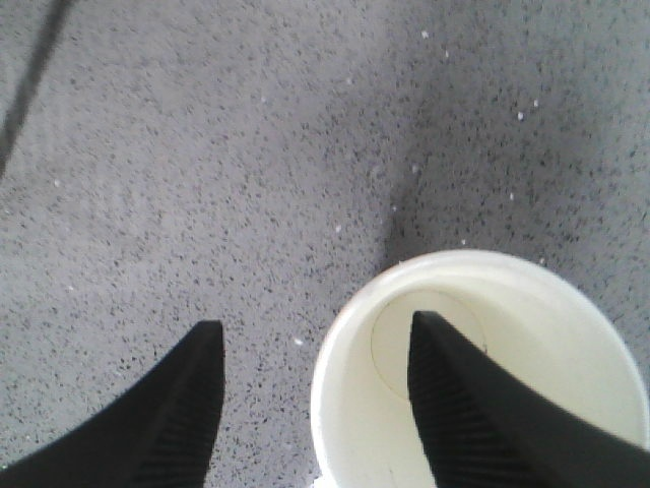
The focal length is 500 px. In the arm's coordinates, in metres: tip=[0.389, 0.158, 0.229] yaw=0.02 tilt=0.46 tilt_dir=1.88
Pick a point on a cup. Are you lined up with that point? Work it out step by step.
Cup: at (515, 309)
Where the gripper would land: (331, 323)
Error right in the picture ≈ 0.064 m
Error up in the picture ≈ 0.002 m
Picture right, in the arm's axes = (cos(yaw), sin(yaw)) = (cos(0.02), sin(0.02)) = (1.000, 0.020)
Picture up, in the arm's axes = (-sin(yaw), cos(yaw)) = (-0.020, 1.000)
Move = error right * picture right + error up * picture up = 0.064 * (1.000, 0.020) + 0.002 * (-0.020, 1.000) = (0.064, 0.003) m
Goal = tip + move = (0.389, 0.158) + (0.064, 0.003) = (0.453, 0.161) m
Length of the move = sqrt(0.064^2 + 0.003^2) = 0.064 m
Lined up (within 0.02 m)? 0.064 >= 0.02, so no
